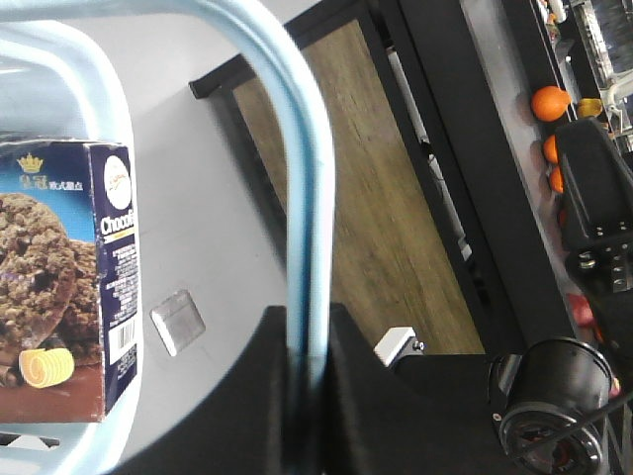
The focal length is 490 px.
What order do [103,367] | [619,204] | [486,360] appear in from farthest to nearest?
[486,360] → [619,204] → [103,367]

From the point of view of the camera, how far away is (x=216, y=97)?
136.2 cm

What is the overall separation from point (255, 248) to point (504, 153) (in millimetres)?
759

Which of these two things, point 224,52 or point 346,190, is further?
point 224,52

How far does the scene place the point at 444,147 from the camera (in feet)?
3.297

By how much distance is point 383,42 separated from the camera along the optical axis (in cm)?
104.1

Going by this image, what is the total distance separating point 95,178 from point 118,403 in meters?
0.104

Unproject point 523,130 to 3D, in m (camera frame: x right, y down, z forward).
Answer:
(0.582, -0.230, 1.306)

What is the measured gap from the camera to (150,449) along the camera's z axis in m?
0.069

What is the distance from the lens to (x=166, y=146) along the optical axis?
50.16 inches

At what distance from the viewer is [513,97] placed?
4.278 ft

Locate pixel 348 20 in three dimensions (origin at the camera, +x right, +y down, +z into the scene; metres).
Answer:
(0.096, -0.428, 1.071)

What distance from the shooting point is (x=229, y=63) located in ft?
4.273

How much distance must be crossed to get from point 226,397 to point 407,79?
3.342 feet

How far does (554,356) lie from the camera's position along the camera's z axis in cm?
37.9

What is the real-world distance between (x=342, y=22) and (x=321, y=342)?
42.77 inches

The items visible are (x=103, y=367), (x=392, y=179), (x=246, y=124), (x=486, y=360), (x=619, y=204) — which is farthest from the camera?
(x=246, y=124)

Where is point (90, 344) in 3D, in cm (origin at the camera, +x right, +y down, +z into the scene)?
(-8.9, 5.3, 20.4)

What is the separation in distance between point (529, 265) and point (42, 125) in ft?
3.065

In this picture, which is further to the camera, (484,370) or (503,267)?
(503,267)

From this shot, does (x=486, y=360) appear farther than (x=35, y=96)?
Yes

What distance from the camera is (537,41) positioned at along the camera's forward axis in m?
1.455

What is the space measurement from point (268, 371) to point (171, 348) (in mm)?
1145
